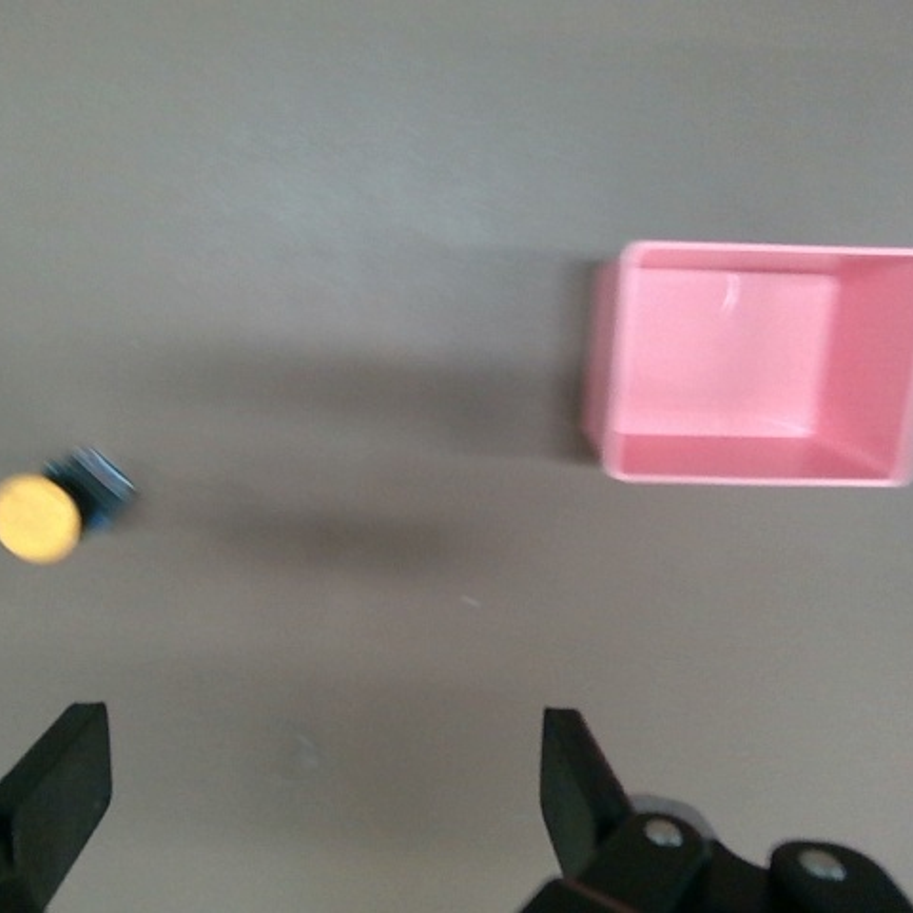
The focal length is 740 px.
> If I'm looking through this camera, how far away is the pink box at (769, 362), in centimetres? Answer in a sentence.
From the lens, the pink box at (769, 362) is about 40.4cm away.
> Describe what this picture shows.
A robot gripper's black jaws are over a plain grey surface that holds an open pink box on the right and a small dark object with a round yellow end on the left.
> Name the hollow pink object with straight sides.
An open box
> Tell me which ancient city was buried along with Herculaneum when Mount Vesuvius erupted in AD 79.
Pompeii was buried in that eruption.
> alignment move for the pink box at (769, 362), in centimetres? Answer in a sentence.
Aiming the tool tip at the pink box at (769, 362) without moving forward requires 22.7cm to the right and 8.5cm up.
